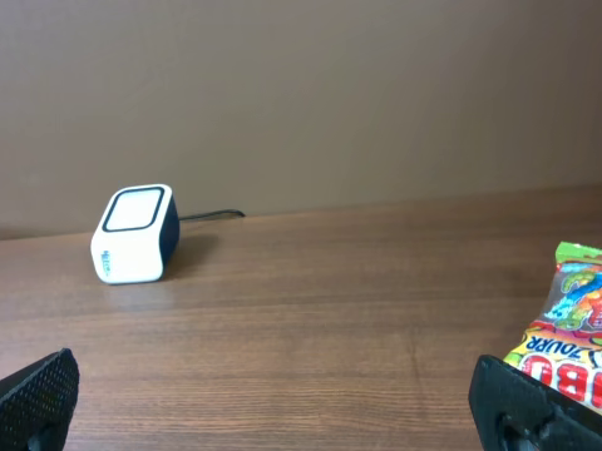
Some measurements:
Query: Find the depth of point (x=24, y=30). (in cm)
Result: The camera is 52.3 cm from point (x=24, y=30).
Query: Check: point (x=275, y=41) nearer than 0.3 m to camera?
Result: nope
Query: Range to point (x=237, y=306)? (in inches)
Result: Its depth is about 16.9 in.
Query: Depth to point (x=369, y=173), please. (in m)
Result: Somewhere near 0.605 m.
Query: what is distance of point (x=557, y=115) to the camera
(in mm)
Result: Estimated at 559 mm.
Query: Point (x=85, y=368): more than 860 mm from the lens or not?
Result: nope
